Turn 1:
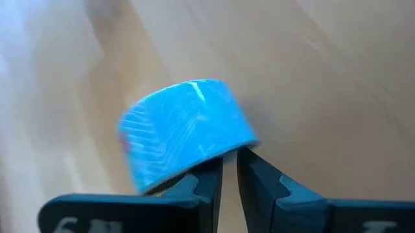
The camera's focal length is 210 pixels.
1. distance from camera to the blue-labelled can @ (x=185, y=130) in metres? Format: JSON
{"estimate_m": 0.087}
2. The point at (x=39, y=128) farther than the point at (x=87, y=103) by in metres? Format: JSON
{"estimate_m": 0.032}
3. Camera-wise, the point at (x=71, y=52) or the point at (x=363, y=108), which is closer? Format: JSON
{"estimate": "point at (x=363, y=108)"}
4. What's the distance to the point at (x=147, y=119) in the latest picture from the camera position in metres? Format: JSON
{"estimate_m": 0.091}
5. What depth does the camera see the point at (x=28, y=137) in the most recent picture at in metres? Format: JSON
{"estimate_m": 0.235}
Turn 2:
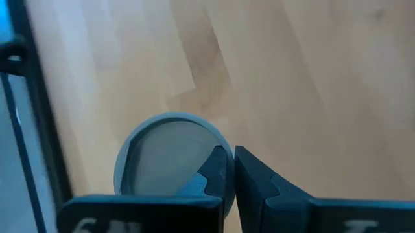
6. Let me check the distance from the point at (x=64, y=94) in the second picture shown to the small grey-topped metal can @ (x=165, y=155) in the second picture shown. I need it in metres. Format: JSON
{"estimate_m": 0.308}
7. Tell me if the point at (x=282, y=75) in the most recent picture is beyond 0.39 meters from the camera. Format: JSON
{"estimate": false}
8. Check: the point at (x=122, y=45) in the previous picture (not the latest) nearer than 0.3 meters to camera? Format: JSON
{"estimate": true}
